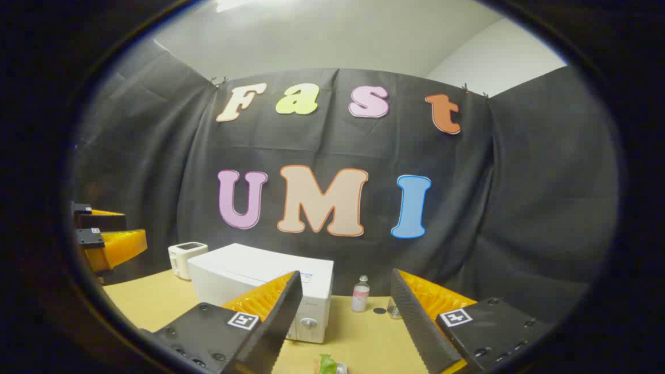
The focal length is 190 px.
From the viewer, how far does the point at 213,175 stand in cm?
76.6

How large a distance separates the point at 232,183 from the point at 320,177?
41.7 cm

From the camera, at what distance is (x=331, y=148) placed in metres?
0.770

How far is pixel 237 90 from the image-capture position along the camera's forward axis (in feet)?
2.726

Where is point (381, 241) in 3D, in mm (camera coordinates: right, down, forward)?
(206, 260, 722)

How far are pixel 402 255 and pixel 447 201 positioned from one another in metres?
0.346

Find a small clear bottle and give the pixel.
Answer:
[360,294]

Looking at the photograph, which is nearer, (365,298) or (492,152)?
(365,298)

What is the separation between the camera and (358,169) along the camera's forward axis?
2.472ft

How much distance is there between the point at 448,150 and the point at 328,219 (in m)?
0.673

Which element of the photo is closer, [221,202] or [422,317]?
[422,317]

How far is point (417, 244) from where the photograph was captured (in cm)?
71.5

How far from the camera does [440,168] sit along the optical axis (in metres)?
0.734

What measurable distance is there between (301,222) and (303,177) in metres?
0.213

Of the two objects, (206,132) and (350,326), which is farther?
(206,132)

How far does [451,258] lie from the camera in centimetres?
69.6

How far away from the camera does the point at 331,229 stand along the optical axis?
0.730 meters

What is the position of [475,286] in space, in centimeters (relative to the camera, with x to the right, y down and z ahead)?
(70.1, 55.6, 56.8)
